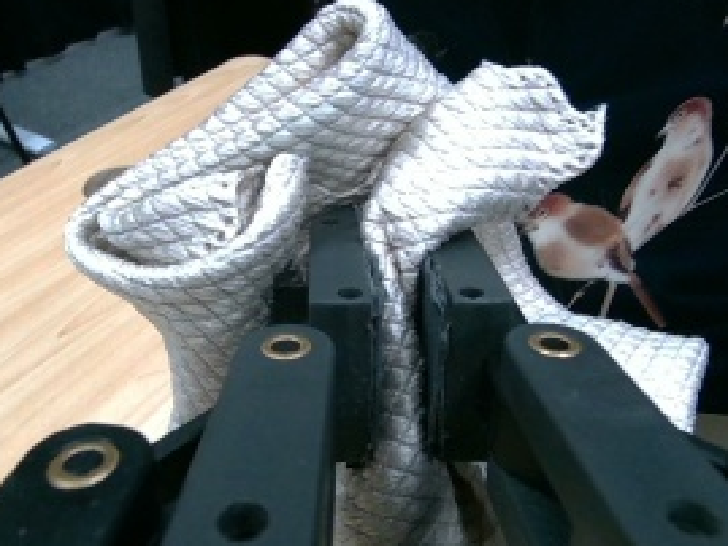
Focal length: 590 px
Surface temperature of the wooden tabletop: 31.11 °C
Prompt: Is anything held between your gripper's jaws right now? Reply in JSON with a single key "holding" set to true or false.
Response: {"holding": true}

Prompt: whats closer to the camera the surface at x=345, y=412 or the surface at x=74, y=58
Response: surface at x=345, y=412

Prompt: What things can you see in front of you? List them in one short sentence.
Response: I can see my black gripper, a whitish quilted cloth, a light wooden tabletop, and a dark backdrop with pictures of birds.

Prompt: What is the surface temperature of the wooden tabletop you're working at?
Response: 31.11 °C

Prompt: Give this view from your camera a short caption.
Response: Gripper pinching a quilted fabric

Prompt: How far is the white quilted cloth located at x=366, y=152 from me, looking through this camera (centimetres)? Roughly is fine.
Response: 10

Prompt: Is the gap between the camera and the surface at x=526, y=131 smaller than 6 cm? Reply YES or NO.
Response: NO

